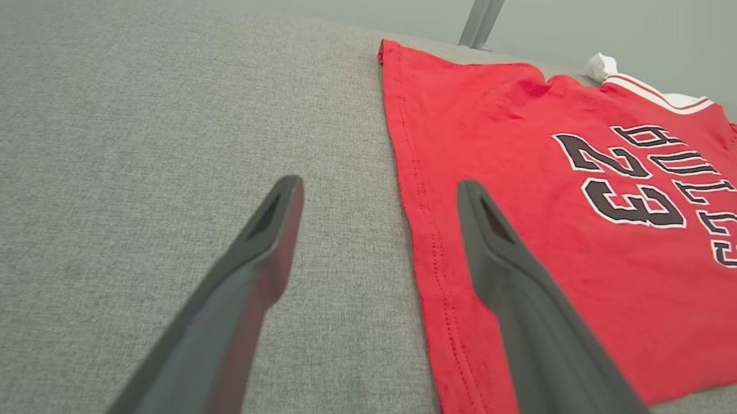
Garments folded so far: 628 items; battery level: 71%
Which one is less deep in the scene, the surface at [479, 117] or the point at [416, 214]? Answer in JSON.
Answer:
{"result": "point at [416, 214]"}
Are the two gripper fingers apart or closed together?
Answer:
Apart
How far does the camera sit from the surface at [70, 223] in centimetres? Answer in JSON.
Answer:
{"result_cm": 18.2}
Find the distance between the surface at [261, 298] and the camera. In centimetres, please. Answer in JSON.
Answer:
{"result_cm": 8.1}
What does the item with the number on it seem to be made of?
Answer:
Fabric
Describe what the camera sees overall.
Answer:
A red jersey with black lettering edged in white lies on a grey, fabric-like surface, toward the right side of the view. Two dark gripper fingers reach in from the bottom of the picture. A plain pale grey-green background shows at the top.
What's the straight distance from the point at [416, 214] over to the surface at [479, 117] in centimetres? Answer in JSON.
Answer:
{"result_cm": 12.1}
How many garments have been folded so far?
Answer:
628 items
